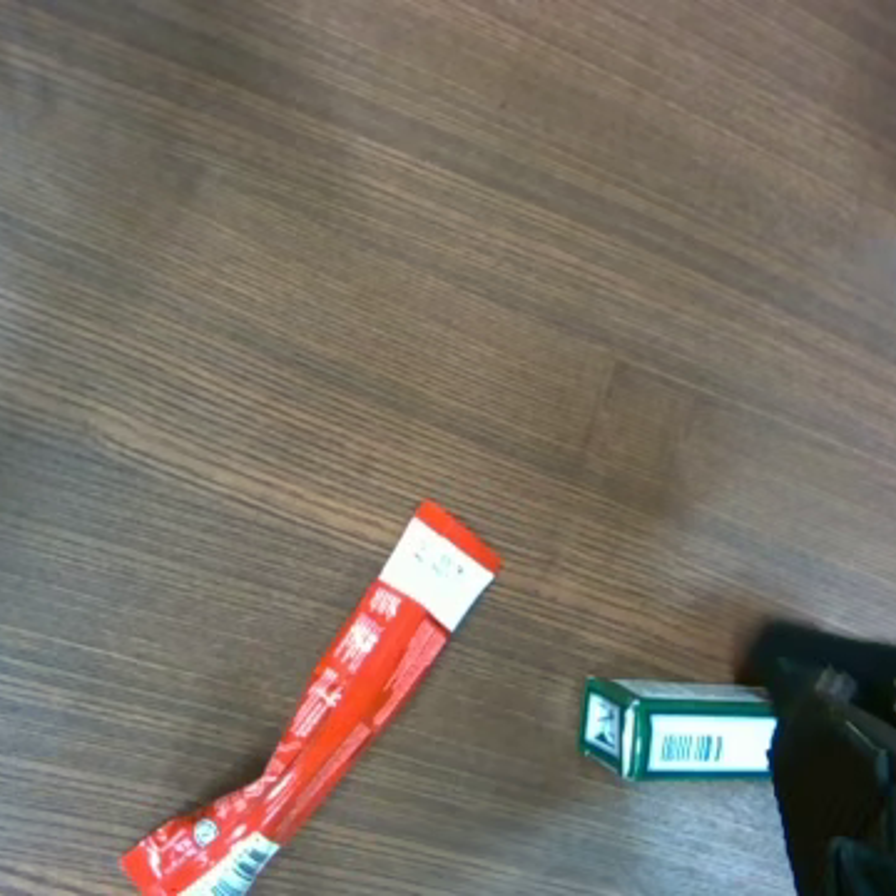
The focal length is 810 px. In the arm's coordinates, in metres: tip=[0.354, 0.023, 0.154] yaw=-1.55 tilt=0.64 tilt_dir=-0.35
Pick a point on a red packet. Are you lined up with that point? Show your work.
Red packet: pixel (207, 854)
Spot straight below the gripper: (235, 625)
Offset right in the picture ~ -0.007 m
Offset up in the picture ~ -0.066 m
Picture right, in the arm's axes = (cos(yaw), sin(yaw)) = (cos(-1.55), sin(-1.55)) = (0.021, -1.000)
Picture up, in the arm's axes = (-sin(yaw), cos(yaw)) = (1.000, 0.021)
Move = offset right * picture right + offset up * picture up = -0.007 * (0.021, -1.000) + (-0.066) * (1.000, 0.021) = (-0.066, 0.006) m
New position = tip + move = (0.354, 0.023) + (-0.066, 0.006) = (0.288, 0.029) m
Distance to move = sqrt((-0.066)**2 + 0.006**2) = 0.066 m
Lined up (within 0.02 m)? 0.066 >= 0.02, so no
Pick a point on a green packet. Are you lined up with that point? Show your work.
Green packet: pixel (665, 730)
Spot straight below the gripper: (235, 625)
Offset right in the picture ~ 0.131 m
Offset up in the picture ~ -0.032 m
Picture right, in the arm's axes = (cos(yaw), sin(yaw)) = (cos(-1.55), sin(-1.55)) = (0.021, -1.000)
Picture up, in the arm's axes = (-sin(yaw), cos(yaw)) = (1.000, 0.021)
Move = offset right * picture right + offset up * picture up = 0.131 * (0.021, -1.000) + (-0.032) * (1.000, 0.021) = (-0.029, -0.132) m
New position = tip + move = (0.354, 0.023) + (-0.029, -0.132) = (0.325, -0.109) m
Distance to move = sqrt((-0.029)**2 + (-0.132)**2) = 0.135 m
Lined up (within 0.02 m)? 0.135 >= 0.02, so no
